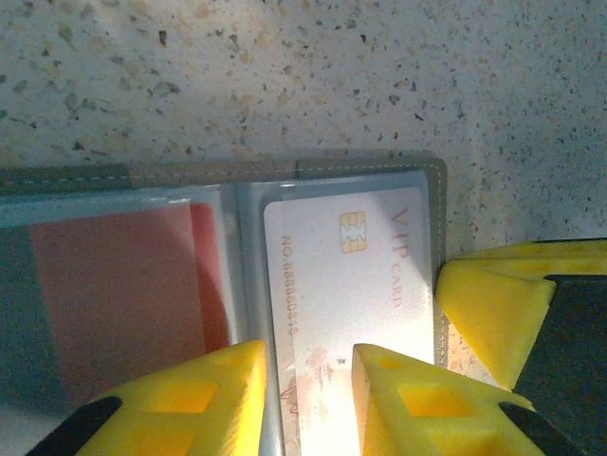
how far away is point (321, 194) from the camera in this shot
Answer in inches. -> approx. 4.1 in
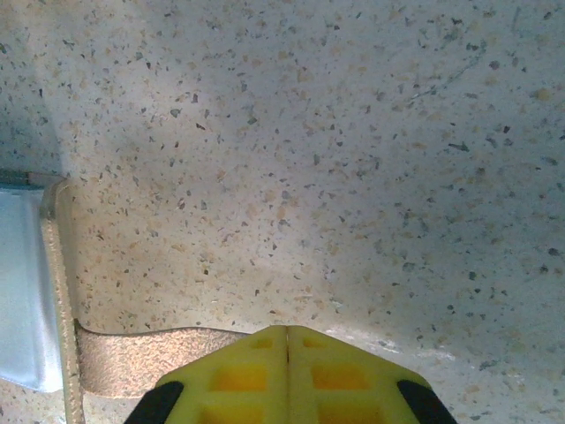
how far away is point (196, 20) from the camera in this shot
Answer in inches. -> approx. 4.7 in
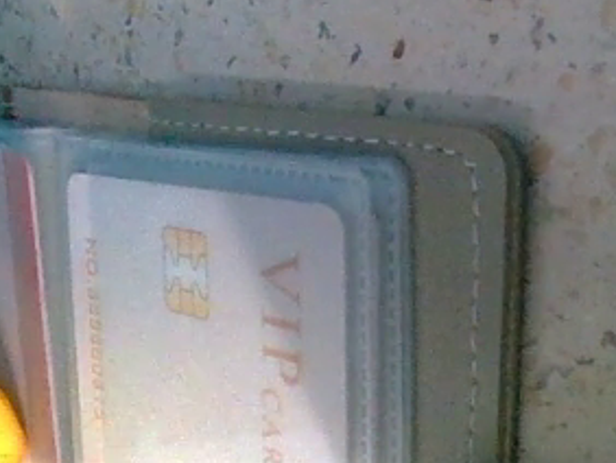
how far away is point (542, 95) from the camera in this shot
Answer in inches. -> approx. 3.3 in
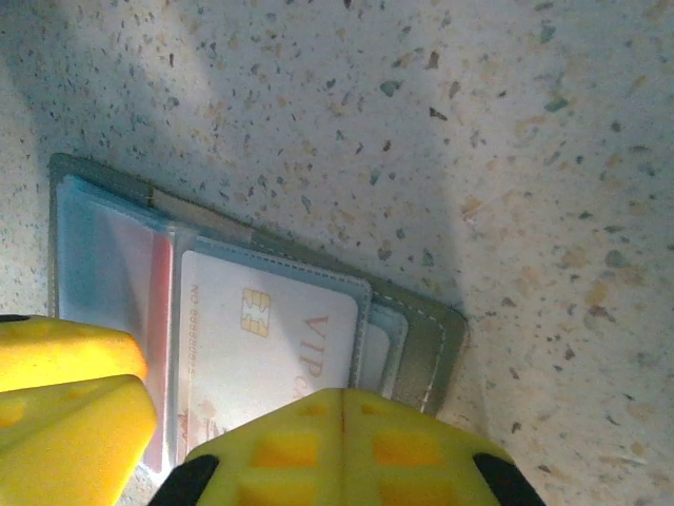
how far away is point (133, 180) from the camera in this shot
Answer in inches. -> approx. 5.4 in
